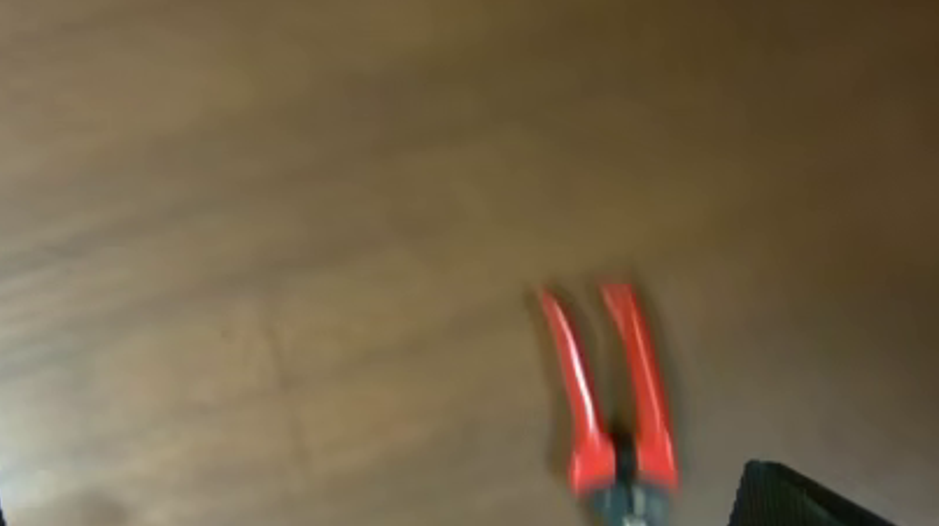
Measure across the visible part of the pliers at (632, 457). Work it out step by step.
Physical span ~ 5.1 cm
Endpoints: (569, 468), (673, 451)
Span in the image = sqrt((673 - 569)**2 + (468 - 451)**2) = 105 px
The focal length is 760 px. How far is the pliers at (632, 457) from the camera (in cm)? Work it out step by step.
Depth = focal length * physical span / span in the image = 760 * 5.1 / 105 = 36.9 cm
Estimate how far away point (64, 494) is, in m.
0.376
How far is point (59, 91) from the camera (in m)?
0.428
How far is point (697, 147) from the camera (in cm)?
40.9
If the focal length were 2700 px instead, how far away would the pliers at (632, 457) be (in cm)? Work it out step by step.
Depth = focal length * physical span / span in the image = 2700 * 5.1 / 105 = 131.1 cm
